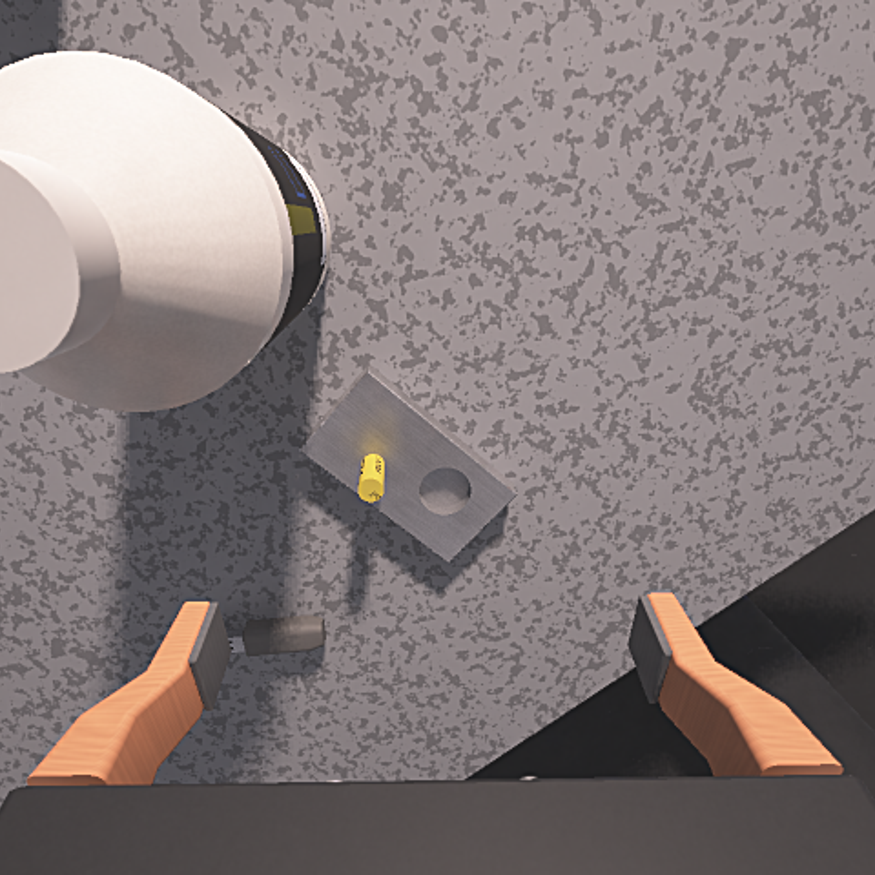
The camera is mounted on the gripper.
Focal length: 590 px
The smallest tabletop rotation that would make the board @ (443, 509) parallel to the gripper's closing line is 43°.
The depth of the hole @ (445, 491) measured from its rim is 0.007 metres.
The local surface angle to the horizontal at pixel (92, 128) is 53°.
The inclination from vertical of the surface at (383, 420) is 90°.
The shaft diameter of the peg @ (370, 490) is 0.009 metres.
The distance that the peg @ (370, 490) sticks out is 0.023 metres.
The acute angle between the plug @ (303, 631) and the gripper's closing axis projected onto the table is 3°.
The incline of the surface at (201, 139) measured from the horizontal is 53°.
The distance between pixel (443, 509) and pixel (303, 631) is 0.083 metres.
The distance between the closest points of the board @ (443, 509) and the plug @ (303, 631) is 0.061 metres.
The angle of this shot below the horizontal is 69°.
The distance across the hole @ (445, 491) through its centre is 0.021 metres.
